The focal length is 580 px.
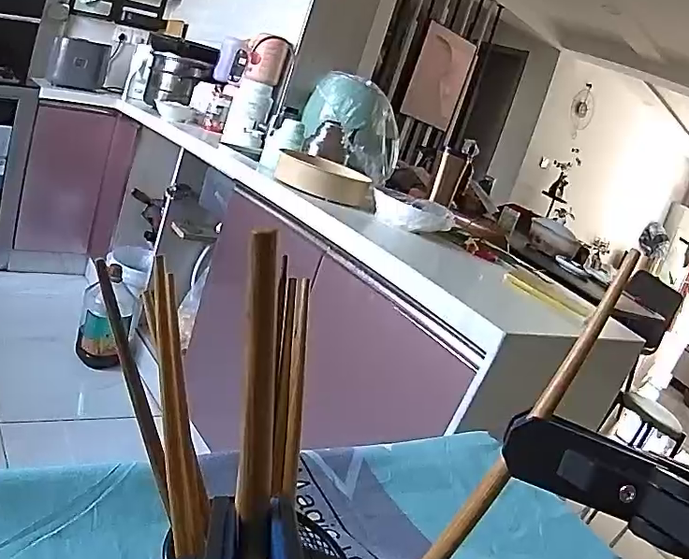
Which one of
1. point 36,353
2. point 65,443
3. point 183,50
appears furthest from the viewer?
point 183,50

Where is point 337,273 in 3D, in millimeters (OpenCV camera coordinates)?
(-12, -11, 1005)

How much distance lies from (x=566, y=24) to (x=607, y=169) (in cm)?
151.7

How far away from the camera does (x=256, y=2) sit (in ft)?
6.14

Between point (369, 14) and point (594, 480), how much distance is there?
1865mm

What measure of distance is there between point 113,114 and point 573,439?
2.16 meters

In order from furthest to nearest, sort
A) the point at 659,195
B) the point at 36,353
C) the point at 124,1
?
the point at 659,195
the point at 124,1
the point at 36,353

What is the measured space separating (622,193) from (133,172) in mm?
4685

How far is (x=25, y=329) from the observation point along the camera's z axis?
169.2cm

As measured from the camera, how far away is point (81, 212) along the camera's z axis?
6.879 ft

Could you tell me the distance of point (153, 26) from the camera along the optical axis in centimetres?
237.9

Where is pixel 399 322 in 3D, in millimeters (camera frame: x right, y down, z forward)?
(84, 64, 884)

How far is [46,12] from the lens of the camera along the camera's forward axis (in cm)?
204.1

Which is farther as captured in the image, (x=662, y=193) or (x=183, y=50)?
(x=662, y=193)

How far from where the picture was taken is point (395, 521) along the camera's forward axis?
1.357 ft

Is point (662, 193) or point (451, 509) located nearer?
point (451, 509)

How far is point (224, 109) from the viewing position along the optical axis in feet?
5.72

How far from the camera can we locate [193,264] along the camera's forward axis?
5.464 ft

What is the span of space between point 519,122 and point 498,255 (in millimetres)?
3498

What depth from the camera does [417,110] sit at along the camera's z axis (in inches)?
140.80

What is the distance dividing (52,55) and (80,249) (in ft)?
2.65

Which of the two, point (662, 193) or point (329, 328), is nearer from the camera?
point (329, 328)

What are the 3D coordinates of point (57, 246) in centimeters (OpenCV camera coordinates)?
(-112.4, -16.0, 209.1)
